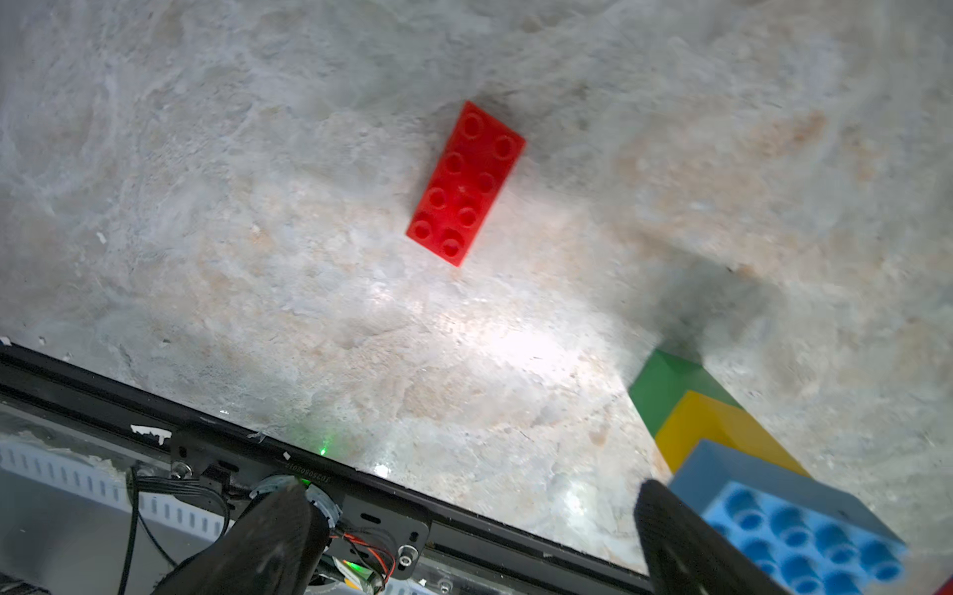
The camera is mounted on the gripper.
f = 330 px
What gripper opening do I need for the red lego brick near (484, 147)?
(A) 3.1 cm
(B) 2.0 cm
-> (A)
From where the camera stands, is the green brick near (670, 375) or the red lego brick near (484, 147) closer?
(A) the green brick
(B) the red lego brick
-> (B)
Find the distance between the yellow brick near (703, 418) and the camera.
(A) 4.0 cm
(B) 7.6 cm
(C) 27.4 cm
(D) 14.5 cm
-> (D)
